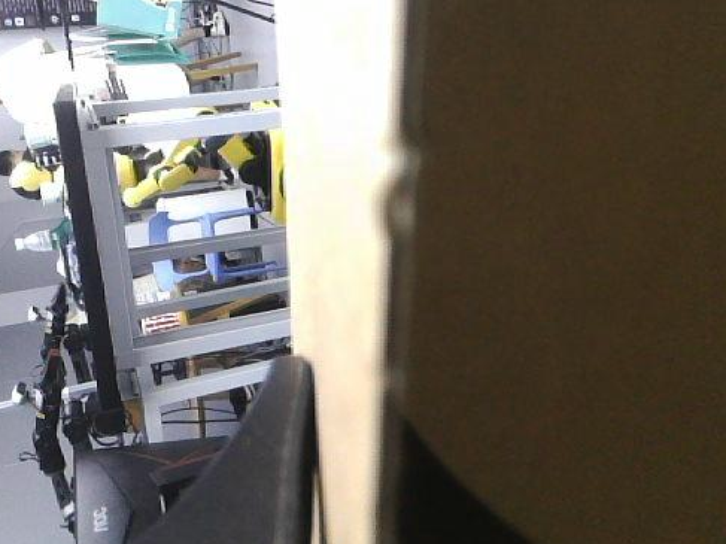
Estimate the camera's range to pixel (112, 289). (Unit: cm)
Approximately 158.2 centimetres
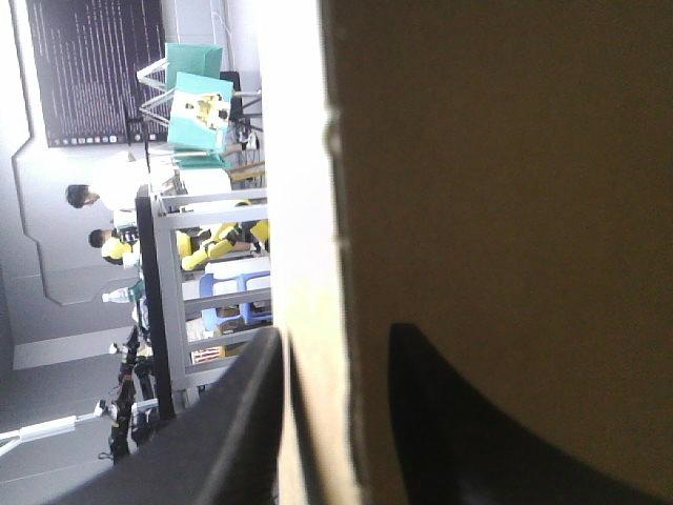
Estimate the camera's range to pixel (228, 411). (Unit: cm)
Approximately 8.1 centimetres
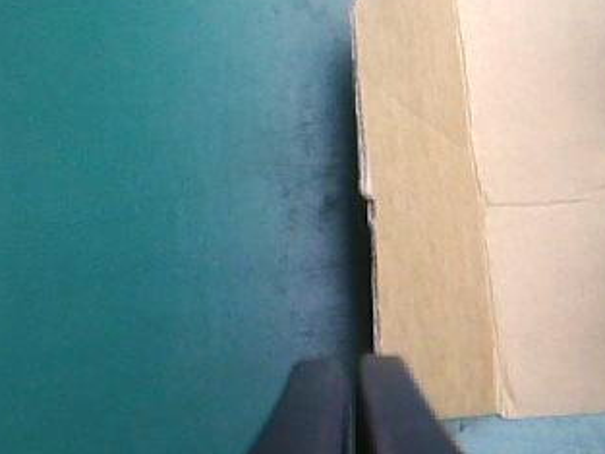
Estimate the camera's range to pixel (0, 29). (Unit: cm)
Approximately 35.8 centimetres
